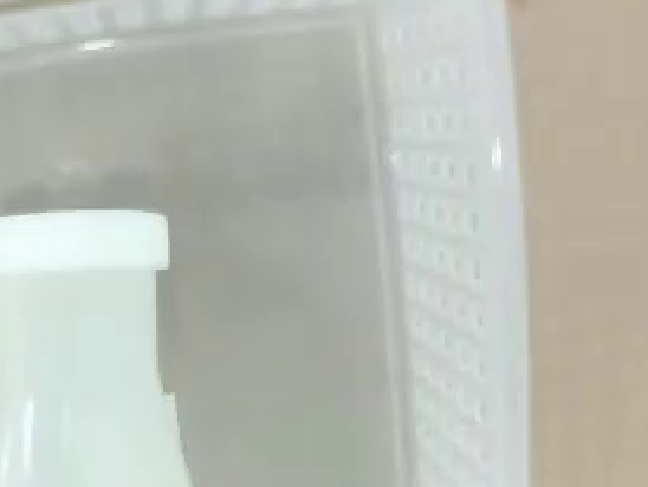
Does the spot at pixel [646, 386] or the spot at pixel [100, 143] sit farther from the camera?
The spot at pixel [646, 386]
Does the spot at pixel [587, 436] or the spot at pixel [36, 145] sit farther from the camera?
The spot at pixel [587, 436]
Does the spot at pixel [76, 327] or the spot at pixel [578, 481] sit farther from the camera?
The spot at pixel [578, 481]
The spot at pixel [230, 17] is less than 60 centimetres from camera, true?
Yes
